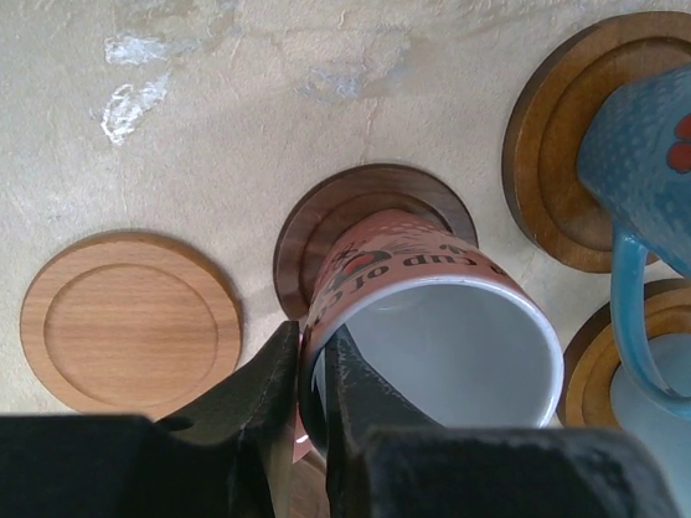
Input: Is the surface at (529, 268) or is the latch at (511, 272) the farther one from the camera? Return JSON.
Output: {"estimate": null}
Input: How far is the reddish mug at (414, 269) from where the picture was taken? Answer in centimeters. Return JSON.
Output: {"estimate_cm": 12}
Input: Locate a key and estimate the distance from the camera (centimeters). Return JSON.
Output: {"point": null, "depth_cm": null}
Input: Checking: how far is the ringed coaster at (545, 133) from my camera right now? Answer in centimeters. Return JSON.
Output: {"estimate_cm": 20}
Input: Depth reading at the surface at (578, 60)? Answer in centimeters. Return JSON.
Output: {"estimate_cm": 19}
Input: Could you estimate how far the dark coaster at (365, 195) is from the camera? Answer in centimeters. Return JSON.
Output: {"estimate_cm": 20}
